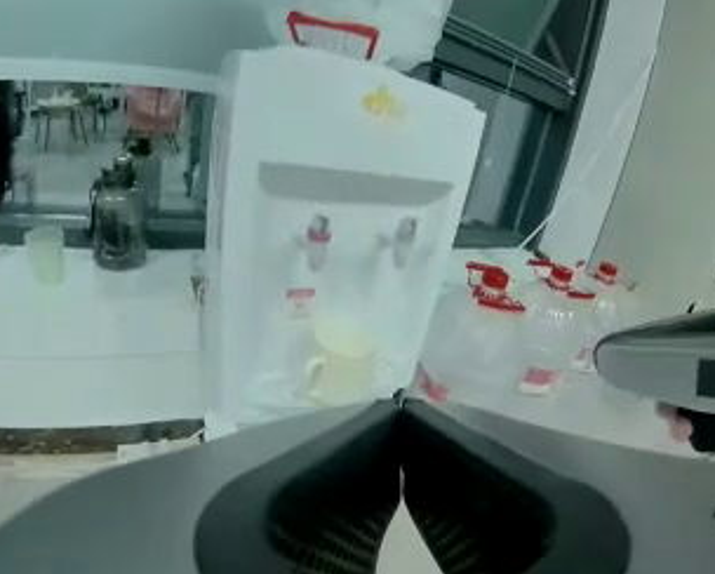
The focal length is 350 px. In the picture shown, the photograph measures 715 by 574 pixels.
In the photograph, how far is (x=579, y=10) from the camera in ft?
3.237

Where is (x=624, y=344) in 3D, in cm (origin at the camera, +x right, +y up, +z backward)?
(13.6, -3.5, -15.6)

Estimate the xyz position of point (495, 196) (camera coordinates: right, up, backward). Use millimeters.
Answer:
(657, 422, -1574)

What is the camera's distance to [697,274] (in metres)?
0.865

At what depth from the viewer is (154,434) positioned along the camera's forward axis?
75.7 centimetres

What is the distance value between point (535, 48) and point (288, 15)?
131.4 cm

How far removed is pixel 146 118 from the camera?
874mm

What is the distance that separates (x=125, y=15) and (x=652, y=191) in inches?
64.60

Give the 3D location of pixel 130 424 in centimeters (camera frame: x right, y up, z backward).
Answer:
(-49.7, -31.5, -72.2)

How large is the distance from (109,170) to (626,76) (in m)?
1.622

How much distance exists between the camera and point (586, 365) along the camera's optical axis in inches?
42.51

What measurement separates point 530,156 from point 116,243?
152.0cm

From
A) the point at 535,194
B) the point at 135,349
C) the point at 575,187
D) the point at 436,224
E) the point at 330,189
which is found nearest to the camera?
the point at 330,189

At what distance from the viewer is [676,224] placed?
0.903 meters

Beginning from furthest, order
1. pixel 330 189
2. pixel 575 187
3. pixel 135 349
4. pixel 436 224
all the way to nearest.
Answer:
pixel 575 187 > pixel 135 349 > pixel 436 224 > pixel 330 189

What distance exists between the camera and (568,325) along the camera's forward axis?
3.004 feet

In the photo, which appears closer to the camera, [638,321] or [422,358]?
[422,358]

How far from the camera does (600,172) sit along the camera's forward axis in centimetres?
111.4

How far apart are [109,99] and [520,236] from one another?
1611 millimetres

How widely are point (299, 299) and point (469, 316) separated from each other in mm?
458

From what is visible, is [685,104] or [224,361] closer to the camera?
[224,361]

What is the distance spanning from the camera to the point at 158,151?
933 mm

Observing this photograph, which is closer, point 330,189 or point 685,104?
point 330,189
